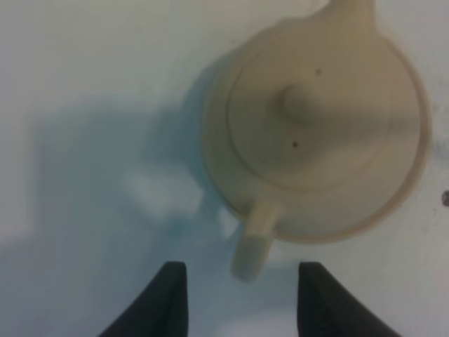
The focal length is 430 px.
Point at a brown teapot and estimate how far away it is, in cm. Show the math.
Position in the image: (319, 119)
Edge pixels: (208, 176), (420, 82)
Span in the image = sqrt((420 - 208)^2 + (176 - 82)^2) = 232 px
Actual span: about 11.5 cm
Distance = focal length * actual span / span in the image = 430 * 11.5 / 232 = 21.3 cm
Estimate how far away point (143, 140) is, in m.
0.239
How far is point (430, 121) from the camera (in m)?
0.209
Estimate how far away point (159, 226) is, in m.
0.235
